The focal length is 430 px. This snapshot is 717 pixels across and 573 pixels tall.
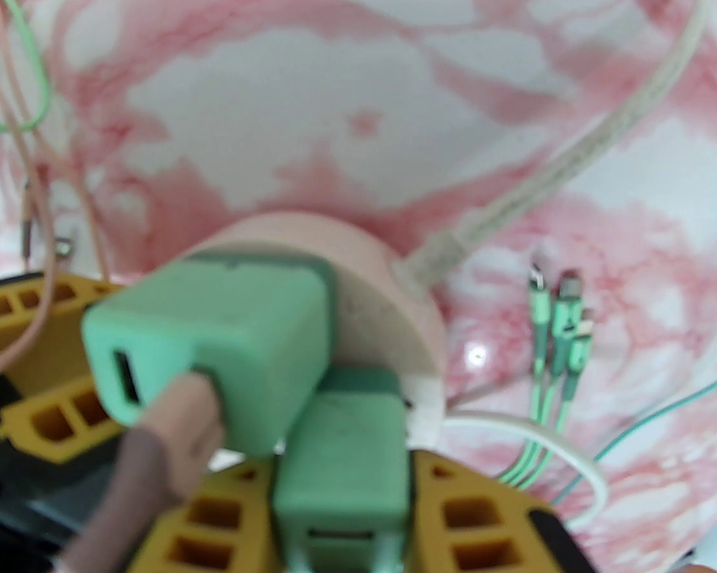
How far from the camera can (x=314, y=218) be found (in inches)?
4.70

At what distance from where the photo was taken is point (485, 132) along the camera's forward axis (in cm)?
11.7

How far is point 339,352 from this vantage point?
0.106 metres

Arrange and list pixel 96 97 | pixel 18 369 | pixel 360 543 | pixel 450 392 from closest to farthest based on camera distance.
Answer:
pixel 360 543, pixel 18 369, pixel 96 97, pixel 450 392

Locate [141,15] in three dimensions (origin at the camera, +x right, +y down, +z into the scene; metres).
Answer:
(-0.070, -0.088, 0.103)

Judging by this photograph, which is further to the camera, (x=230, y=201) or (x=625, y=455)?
(x=625, y=455)

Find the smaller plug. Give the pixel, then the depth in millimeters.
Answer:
(339, 462), 75 millimeters

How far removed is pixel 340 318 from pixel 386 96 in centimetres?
6.5

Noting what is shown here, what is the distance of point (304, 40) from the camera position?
0.108 metres

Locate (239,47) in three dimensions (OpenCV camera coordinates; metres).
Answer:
(-0.035, -0.071, 0.109)

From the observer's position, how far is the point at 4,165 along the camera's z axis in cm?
12.7

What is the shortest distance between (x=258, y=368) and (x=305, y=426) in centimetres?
2.5

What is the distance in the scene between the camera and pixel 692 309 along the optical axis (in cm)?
13.9

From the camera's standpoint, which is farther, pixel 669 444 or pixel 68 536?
pixel 669 444

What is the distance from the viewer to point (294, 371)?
2.98 inches

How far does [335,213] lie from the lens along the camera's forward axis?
5.18 inches

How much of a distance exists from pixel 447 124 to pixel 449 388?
9.7 cm

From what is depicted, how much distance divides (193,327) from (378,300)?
46mm

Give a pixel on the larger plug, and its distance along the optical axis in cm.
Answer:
(218, 353), 6.5 cm
